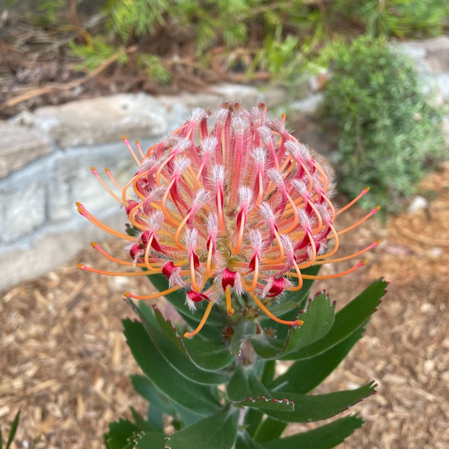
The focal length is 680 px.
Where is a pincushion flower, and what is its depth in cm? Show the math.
Pixel: (228, 211)
Opposite edges: (79, 208), (376, 211)
Apparent span = √((376 − 79)² + (211 − 208)²) = 297 px
True span ≈ 11.1 cm
Depth = focal length × true span / apparent span = 680 × 11.1 / 297 = 25.4 cm
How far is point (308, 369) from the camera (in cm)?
28.6
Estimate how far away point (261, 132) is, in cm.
25.3
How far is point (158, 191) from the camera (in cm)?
25.0
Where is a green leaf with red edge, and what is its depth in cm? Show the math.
Pixel: (320, 404)
Opposite edges: (266, 413), (374, 391)
Apparent span = √((374 − 266)² + (413 − 391)²) = 110 px
True span ≈ 4.3 cm
Depth = focal length × true span / apparent span = 680 × 4.3 / 110 = 26.6 cm
